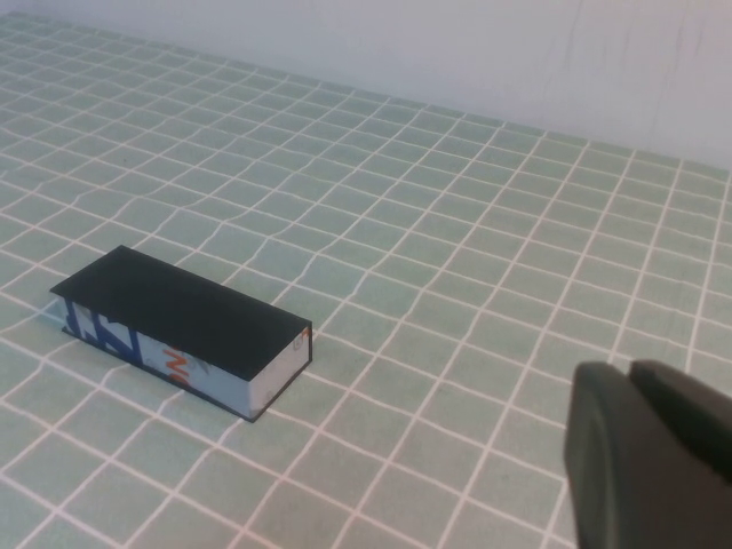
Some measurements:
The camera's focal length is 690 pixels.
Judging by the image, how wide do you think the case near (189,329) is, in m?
About 0.075 m
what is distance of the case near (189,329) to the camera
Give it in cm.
About 45.8 cm
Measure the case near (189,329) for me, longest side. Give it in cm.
About 17.0 cm
